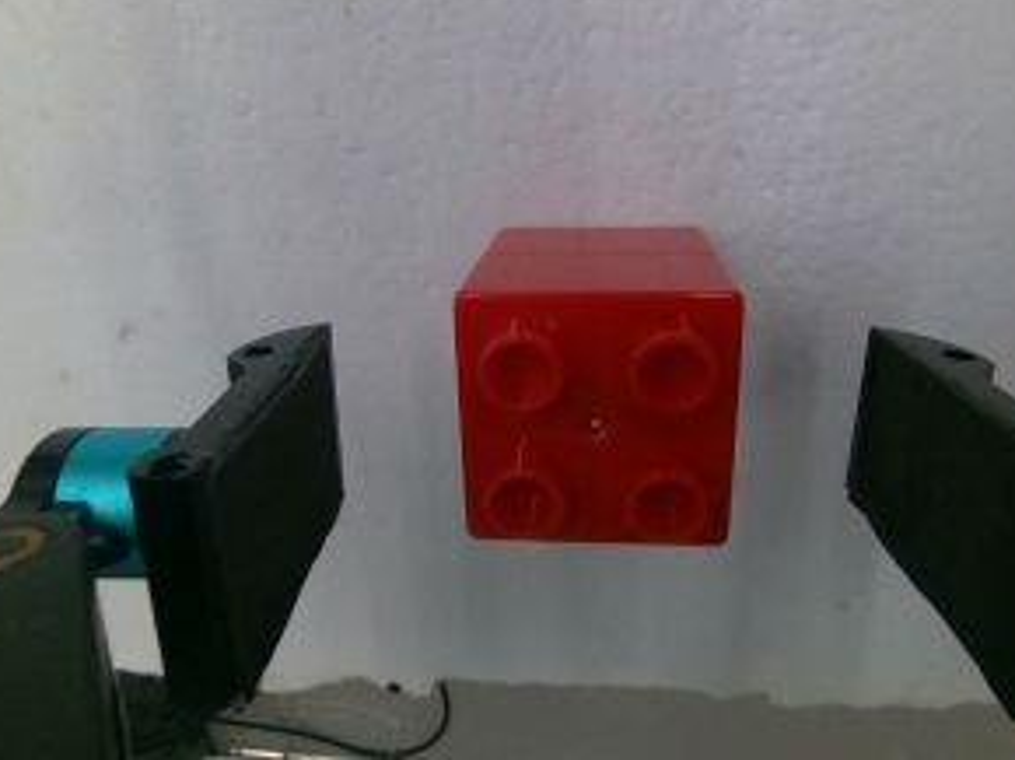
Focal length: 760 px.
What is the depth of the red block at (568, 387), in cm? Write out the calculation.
Physical span ≈ 3.0 cm
Endpoints: (460, 387), (736, 387)
Apparent span = 736 - 460 = 276 px
Depth = focal length × physical span / apparent span = 760 × 3.0 / 276 = 8.3 cm
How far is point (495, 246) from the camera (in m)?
0.105
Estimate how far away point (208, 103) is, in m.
0.115
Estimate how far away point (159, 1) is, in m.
0.111
